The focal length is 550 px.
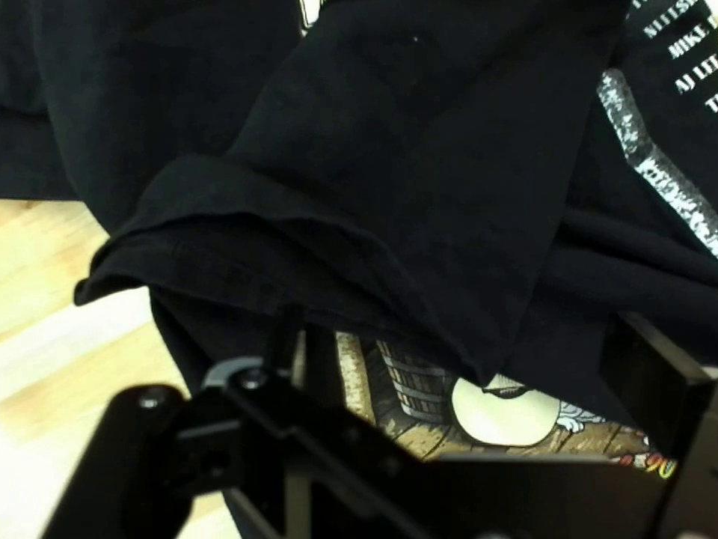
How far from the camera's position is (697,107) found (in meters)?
0.247

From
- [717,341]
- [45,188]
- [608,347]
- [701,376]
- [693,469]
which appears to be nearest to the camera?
[693,469]

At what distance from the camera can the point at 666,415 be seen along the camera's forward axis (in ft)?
0.427

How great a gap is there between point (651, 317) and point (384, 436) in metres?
0.196

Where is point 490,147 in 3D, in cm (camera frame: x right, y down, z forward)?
(5.8, -5.4, 24.3)

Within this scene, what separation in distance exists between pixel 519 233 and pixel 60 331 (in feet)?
0.777

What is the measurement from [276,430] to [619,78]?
22.7 centimetres

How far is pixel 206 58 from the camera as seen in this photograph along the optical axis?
9.91 inches

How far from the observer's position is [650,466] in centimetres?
28.0

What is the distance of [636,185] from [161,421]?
0.779 feet

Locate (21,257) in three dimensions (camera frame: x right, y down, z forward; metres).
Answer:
(-0.175, -0.006, 0.283)

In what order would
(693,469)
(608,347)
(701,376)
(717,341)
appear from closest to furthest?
1. (693,469)
2. (701,376)
3. (608,347)
4. (717,341)

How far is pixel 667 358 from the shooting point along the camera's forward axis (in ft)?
0.426

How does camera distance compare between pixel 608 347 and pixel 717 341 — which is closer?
pixel 608 347

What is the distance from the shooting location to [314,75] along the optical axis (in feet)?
0.768

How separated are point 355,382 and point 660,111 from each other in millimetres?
188

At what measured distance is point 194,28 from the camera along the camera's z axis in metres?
0.248

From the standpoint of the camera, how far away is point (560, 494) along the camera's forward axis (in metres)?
0.088

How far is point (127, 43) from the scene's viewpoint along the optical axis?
24.1cm

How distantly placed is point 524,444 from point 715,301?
0.111 metres

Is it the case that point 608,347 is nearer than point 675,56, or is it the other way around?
point 608,347

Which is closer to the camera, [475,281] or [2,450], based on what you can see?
[475,281]

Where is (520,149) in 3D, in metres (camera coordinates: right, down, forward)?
(0.072, -0.054, 0.246)
